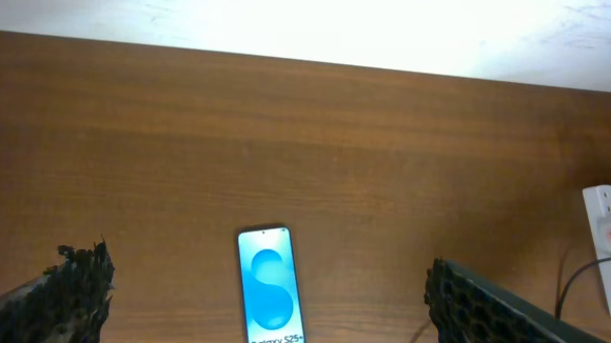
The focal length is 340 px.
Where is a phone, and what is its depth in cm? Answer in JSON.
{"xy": [273, 316], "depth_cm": 44.8}
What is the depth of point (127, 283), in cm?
44.3
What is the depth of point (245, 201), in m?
0.494
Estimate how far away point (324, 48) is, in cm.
54.4
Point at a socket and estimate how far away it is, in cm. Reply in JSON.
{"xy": [596, 194], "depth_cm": 55.2}
